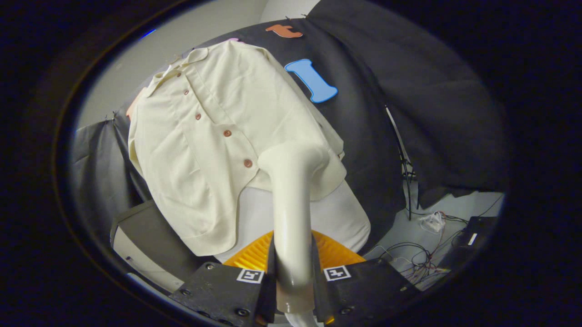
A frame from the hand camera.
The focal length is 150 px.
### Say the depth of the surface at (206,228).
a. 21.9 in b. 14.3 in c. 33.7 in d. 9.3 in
d.

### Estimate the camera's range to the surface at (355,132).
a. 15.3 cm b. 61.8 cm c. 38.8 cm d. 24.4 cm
b.

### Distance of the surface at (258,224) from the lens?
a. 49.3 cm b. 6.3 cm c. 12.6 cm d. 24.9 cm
d.

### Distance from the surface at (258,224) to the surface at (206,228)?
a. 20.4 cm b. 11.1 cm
b.

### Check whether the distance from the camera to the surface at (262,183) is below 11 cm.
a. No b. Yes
a.

